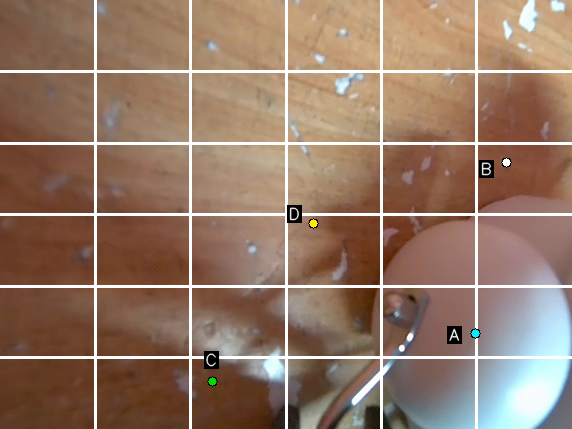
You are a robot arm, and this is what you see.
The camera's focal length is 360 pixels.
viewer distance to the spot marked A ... 0.07m
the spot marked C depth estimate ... 0.08m
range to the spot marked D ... 0.09m
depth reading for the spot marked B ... 0.12m
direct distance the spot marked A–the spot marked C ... 0.06m
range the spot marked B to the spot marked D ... 0.08m
